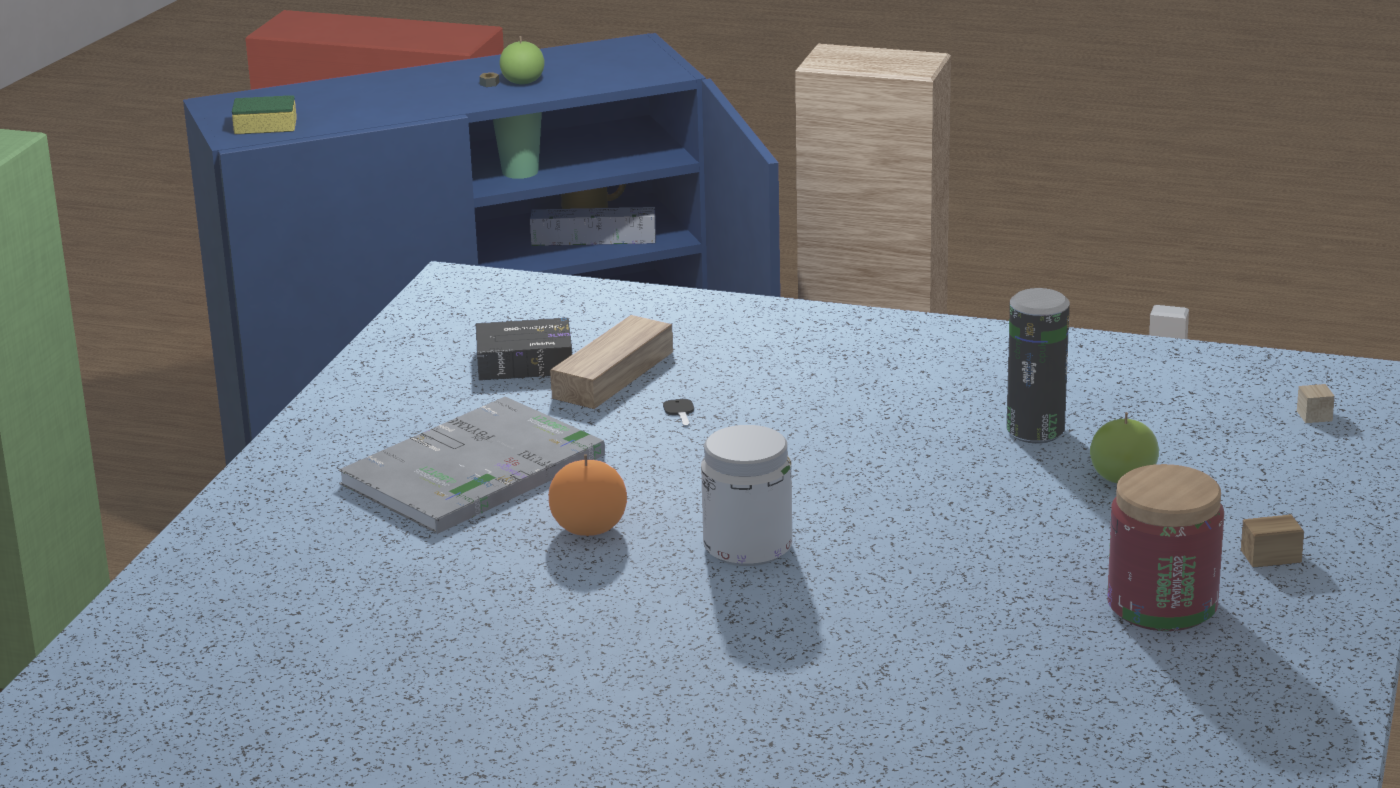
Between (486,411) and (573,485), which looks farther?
(486,411)

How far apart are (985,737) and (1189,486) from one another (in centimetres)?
27.7

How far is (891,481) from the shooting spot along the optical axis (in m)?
2.381

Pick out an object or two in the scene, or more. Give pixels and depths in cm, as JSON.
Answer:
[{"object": "jar", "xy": [1165, 547], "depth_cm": 210.2}, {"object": "block", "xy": [1315, 403], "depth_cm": 245.3}]

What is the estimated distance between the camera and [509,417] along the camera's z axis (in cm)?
248.2

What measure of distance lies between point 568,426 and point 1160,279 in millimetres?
2705

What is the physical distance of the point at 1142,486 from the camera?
213.0 centimetres

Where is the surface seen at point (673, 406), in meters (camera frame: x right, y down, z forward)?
(-0.025, 0.012, 2.520)

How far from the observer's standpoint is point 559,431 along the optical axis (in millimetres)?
2454

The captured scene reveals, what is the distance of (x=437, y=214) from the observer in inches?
155.03

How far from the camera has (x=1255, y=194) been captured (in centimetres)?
533.4

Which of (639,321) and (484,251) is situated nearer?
(639,321)

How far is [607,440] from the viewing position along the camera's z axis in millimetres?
2467

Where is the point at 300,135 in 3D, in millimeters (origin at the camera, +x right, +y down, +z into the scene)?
(-570, -369, 3842)

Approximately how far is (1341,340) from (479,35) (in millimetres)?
1682

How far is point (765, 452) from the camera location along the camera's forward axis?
7.285ft

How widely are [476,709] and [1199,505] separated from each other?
0.583 meters

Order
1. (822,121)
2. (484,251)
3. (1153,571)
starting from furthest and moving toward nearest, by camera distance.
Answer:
(484,251)
(822,121)
(1153,571)
